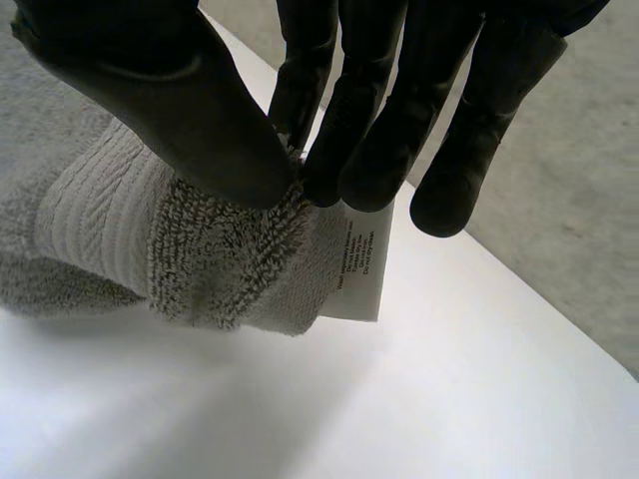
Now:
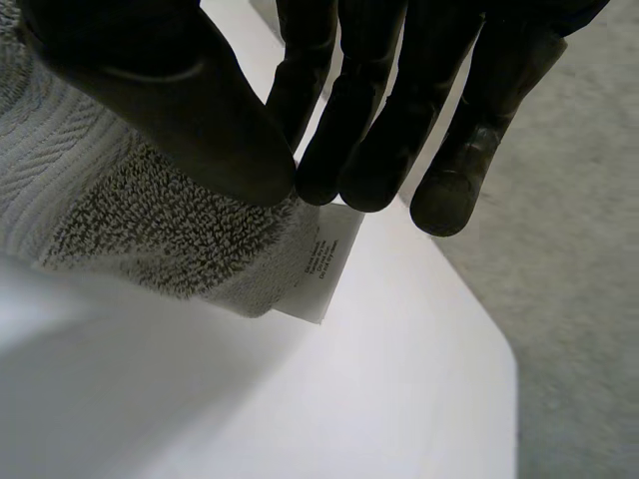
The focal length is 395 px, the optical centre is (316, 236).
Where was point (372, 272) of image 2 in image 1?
[478, 325]
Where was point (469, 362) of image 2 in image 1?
[595, 402]
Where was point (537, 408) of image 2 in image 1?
out of view
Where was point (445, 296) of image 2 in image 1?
[551, 336]
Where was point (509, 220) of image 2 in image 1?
[601, 249]
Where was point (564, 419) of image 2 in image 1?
out of view
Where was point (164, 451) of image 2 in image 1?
out of view
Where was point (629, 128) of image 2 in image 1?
out of view
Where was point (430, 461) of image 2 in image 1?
out of view
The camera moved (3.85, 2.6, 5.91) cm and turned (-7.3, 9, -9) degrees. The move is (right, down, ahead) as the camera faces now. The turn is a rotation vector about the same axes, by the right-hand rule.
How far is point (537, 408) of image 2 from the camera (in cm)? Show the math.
In image 1: out of view, so can't triangulate
Estimated depth ≈ 65.0 cm
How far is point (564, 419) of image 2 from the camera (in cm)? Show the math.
In image 1: out of view, so can't triangulate
Estimated depth ≈ 63.6 cm
